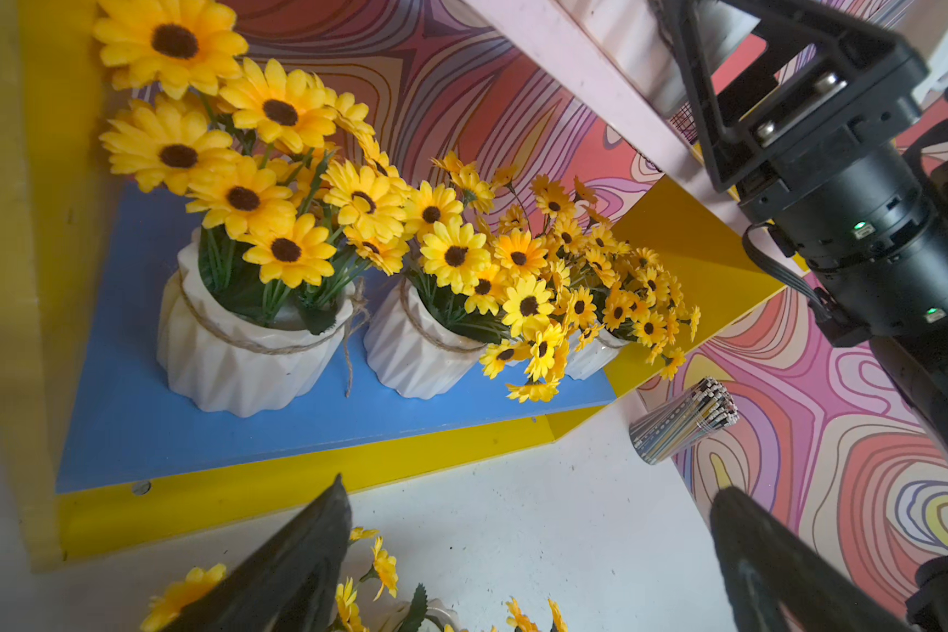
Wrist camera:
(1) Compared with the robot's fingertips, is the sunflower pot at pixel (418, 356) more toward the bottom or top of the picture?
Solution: The sunflower pot at pixel (418, 356) is nearer the top of the picture than the robot's fingertips.
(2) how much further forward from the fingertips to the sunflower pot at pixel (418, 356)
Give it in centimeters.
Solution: The sunflower pot at pixel (418, 356): 16.2 centimeters.
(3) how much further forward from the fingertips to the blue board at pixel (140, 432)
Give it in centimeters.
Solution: The blue board at pixel (140, 432): 8.0 centimeters.
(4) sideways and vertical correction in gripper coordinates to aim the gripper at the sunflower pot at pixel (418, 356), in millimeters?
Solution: You'd move 81 millimeters left and 71 millimeters down.
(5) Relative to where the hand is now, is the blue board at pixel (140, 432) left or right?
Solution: Going by the photo, left.
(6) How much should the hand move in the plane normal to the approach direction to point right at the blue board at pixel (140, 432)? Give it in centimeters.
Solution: Go 20.4 centimeters left and 5.8 centimeters down.
